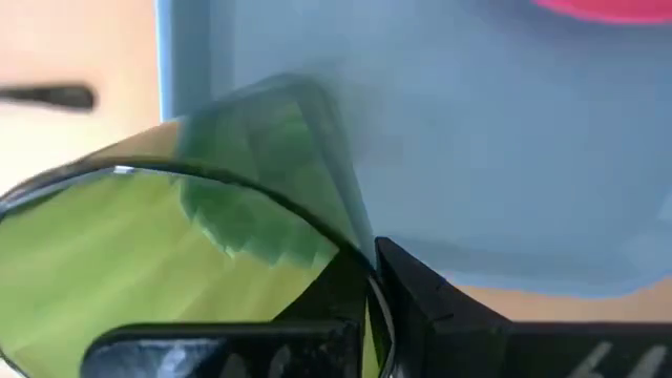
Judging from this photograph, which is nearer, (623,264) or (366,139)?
(366,139)

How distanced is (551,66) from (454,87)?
0.191 ft

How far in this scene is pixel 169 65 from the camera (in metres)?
0.187

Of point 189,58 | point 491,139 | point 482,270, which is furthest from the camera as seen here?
point 482,270

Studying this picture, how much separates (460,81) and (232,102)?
0.136 meters

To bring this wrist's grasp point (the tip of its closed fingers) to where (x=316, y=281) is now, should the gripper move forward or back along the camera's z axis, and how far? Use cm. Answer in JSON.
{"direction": "back", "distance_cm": 3.6}

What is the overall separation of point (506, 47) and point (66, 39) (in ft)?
0.852

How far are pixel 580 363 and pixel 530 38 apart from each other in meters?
0.209

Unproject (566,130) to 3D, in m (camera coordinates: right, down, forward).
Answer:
(0.145, -0.039, 0.215)

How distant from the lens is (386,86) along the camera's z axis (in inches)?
8.07

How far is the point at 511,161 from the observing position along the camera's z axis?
0.222m

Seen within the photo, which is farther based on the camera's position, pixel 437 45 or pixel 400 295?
pixel 437 45

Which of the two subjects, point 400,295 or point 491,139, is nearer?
point 400,295

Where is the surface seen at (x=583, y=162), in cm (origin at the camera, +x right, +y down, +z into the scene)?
(16.1, -2.0, 22.3)

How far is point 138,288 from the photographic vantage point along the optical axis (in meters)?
0.121

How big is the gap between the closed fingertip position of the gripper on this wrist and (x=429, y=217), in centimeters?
13.9

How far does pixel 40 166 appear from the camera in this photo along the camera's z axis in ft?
0.755

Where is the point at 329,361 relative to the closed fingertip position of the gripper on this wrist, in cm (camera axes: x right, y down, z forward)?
(-1.1, -0.1, -7.4)

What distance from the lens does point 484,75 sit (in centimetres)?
20.2

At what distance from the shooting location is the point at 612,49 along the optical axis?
0.647ft

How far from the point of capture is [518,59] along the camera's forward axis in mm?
199

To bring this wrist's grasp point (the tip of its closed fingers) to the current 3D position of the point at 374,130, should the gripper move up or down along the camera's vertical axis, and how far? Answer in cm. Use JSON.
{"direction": "up", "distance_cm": 5.8}

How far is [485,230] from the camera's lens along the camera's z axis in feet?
0.791

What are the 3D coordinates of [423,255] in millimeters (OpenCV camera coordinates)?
(62, 46, 248)

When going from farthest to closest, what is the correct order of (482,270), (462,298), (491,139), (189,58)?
(482,270) > (491,139) > (189,58) > (462,298)

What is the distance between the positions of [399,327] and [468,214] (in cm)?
18.0

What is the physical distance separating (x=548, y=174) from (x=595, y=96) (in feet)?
0.178
